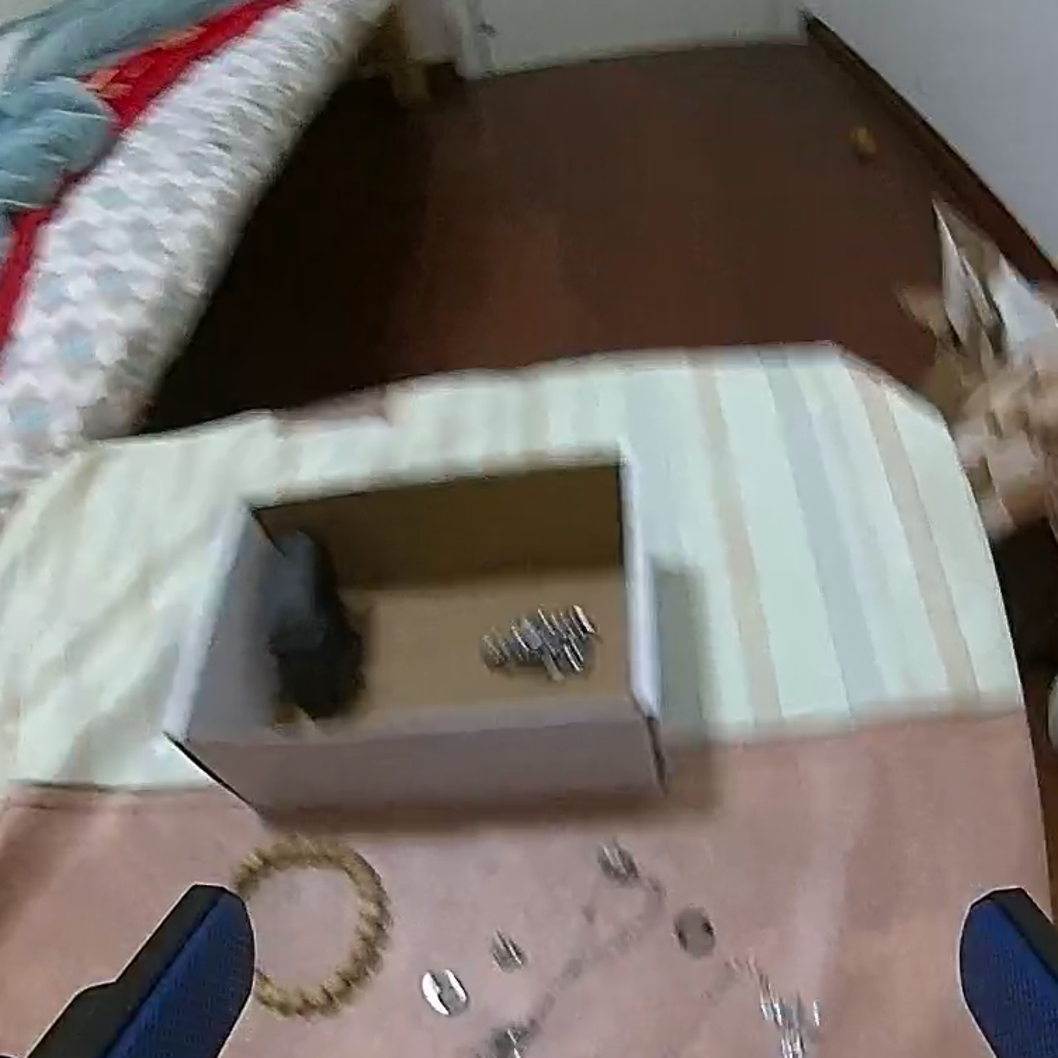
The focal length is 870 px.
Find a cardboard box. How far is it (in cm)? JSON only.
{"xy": [436, 565], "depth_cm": 39.4}
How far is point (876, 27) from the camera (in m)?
1.459
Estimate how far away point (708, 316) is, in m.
1.201
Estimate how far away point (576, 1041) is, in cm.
28.6
